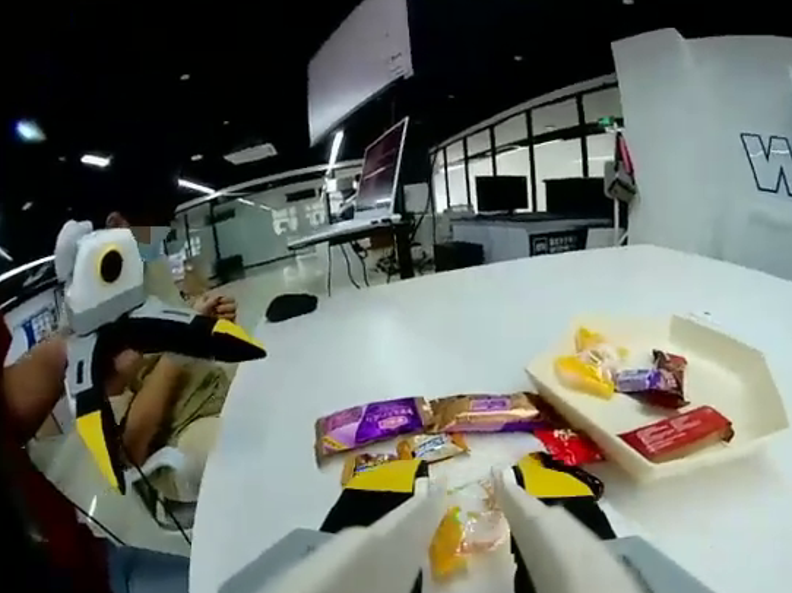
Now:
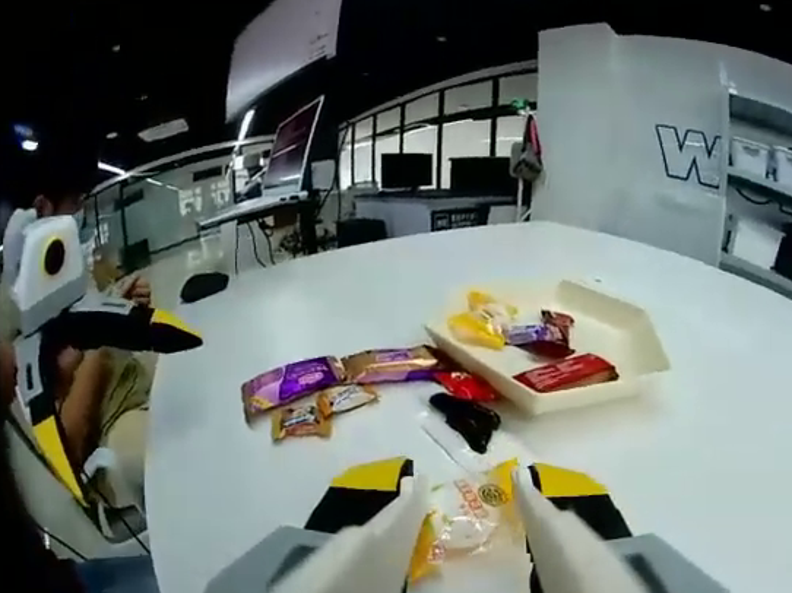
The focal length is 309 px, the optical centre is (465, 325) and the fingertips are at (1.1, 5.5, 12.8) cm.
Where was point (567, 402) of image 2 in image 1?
[680, 468]
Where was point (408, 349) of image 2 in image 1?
[507, 396]
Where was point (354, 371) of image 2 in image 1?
[443, 419]
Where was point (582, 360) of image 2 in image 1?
[697, 414]
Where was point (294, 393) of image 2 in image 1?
[372, 438]
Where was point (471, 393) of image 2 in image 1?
[575, 457]
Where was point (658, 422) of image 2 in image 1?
[774, 493]
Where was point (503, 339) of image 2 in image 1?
[612, 386]
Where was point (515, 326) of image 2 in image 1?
[625, 370]
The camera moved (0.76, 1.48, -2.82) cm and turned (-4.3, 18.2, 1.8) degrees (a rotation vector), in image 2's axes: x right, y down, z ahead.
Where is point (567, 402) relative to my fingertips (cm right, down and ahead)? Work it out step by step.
Same point in image 1: (680, 468)
Lens distortion: too large to triangulate
Depth by eye ≈ 18.3 cm
Right of the camera ≈ 6.4 cm
Down from the camera ≈ 4.9 cm
Offset = (right, down, depth) - fingertips = (6.4, 4.9, 18.3) - (1.1, 5.5, 12.8) = (5.3, -0.6, 5.5) cm
Between the fingers? no
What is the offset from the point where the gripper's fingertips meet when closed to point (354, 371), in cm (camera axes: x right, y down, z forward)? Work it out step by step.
Same point in image 1: (443, 419)
Lens distortion: small
With the camera's turn undone = (443, 419) rotated by (4.3, -18.2, -1.8) degrees = (343, 402)
Shift in y = 402 - 371 = 31 px
Pixels from centre = 402 - 325 = 77 px
Depth = (focal length · move down - pixels from centre · move ahead) / shift = (309 · 1.48 - 77 · (-2.82)) / 31 = (457.32 - (-217.14)) / 31 = 674.46 / 31 = 21.8 cm
Right of the camera ≈ -8.2 cm
Down from the camera ≈ 3.4 cm
Offset = (right, down, depth) - fingertips = (-8.2, 3.4, 21.8) - (1.1, 5.5, 12.8) = (-9.3, -2.1, 9.0) cm
Between the fingers? no
